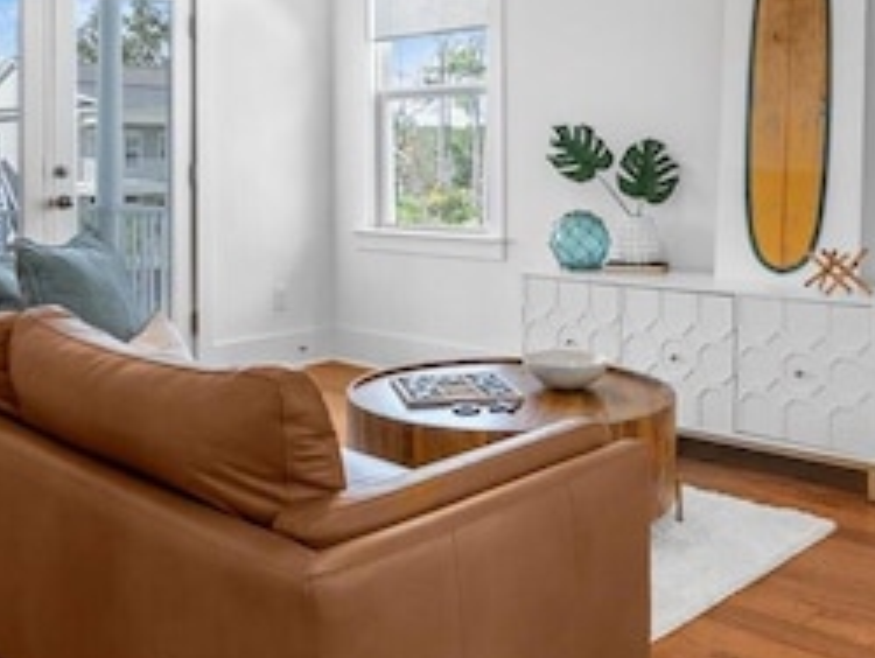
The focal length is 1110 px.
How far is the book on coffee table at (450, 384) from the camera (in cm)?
321.3
